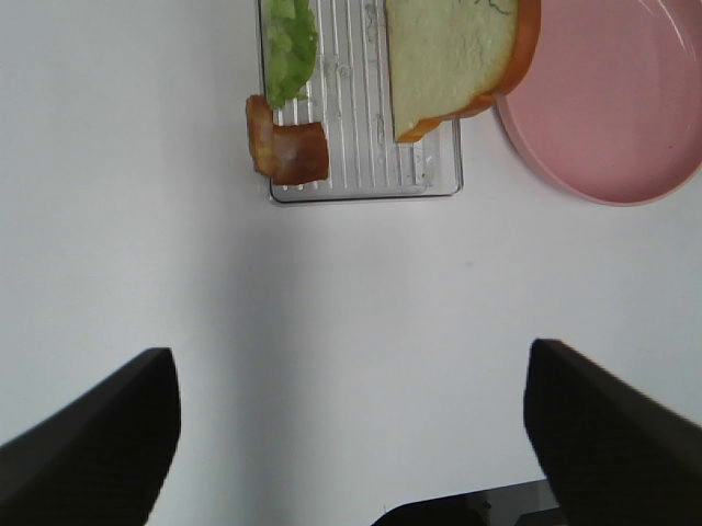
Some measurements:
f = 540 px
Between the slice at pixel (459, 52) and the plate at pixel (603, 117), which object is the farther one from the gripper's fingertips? the plate
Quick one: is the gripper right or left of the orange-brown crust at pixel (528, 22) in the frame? left
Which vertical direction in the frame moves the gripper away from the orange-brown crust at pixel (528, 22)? down
